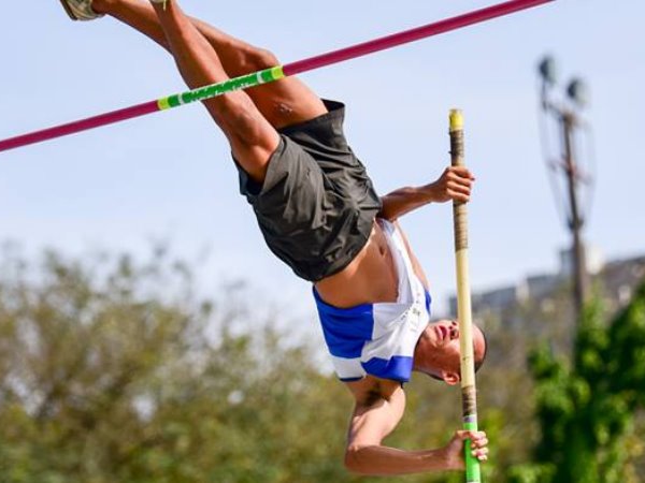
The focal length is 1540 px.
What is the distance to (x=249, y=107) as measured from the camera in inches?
205

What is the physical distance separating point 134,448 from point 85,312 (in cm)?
176

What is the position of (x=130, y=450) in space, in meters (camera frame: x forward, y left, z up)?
(18.44, 2.29, -2.50)

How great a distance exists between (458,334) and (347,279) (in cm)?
51

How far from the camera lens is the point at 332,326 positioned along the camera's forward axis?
6109mm

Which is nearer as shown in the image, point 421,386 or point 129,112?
point 129,112

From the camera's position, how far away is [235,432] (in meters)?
18.4

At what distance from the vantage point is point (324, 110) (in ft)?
19.1

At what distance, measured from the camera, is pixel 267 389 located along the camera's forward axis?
19.1 metres

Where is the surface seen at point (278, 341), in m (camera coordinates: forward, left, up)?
(19.48, 0.55, -1.27)

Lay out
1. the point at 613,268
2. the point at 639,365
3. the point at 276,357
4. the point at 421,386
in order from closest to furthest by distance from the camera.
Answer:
the point at 639,365
the point at 276,357
the point at 421,386
the point at 613,268

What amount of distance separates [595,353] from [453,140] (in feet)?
36.5

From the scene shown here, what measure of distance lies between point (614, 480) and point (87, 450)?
6092mm

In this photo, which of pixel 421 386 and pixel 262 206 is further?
pixel 421 386

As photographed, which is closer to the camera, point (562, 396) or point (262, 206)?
point (262, 206)

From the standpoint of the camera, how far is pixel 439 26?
5050mm

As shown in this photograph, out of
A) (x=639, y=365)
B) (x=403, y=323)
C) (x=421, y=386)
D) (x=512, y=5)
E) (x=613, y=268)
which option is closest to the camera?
(x=512, y=5)

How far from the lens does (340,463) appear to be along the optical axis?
18796mm

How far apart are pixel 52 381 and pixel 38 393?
0.23 meters

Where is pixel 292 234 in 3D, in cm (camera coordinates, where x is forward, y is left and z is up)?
(550, 11, 2)

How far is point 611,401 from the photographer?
1615 cm

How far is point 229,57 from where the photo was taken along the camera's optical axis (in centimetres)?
561

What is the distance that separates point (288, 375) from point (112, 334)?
2298mm
